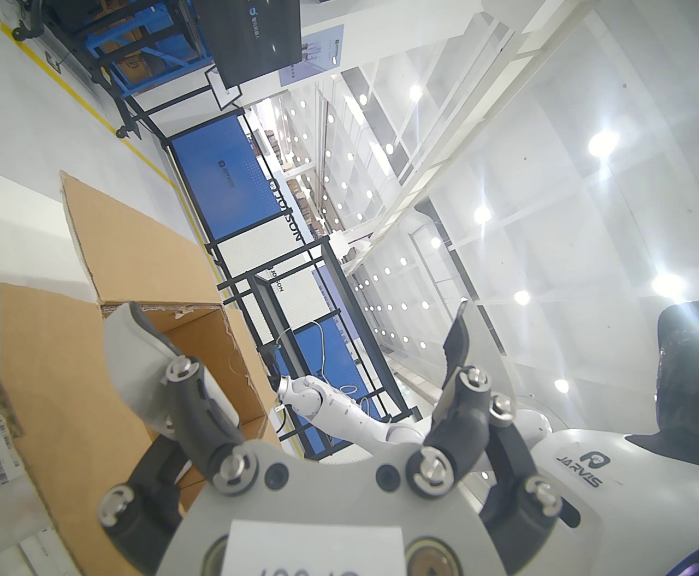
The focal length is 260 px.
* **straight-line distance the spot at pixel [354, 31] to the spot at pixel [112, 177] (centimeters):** 298.6
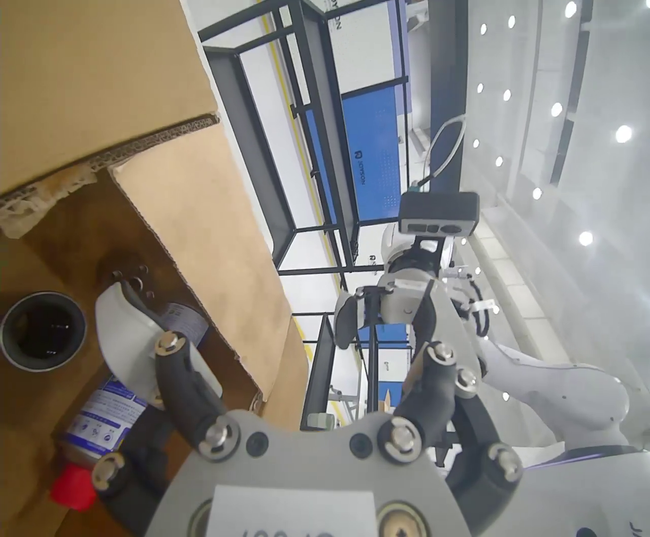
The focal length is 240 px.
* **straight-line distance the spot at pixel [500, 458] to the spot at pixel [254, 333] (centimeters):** 18.6
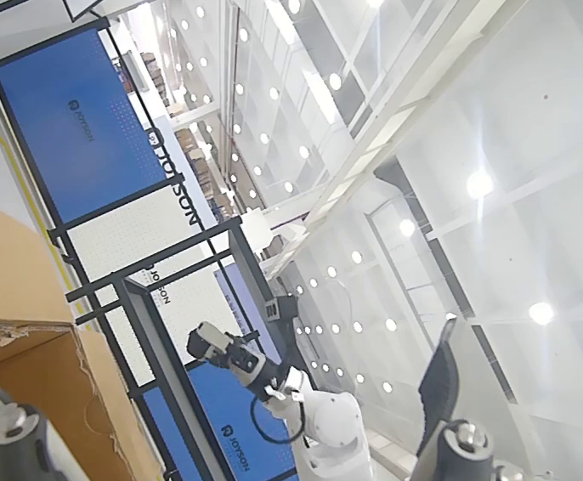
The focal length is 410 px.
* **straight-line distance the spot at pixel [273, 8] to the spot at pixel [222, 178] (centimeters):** 224.4
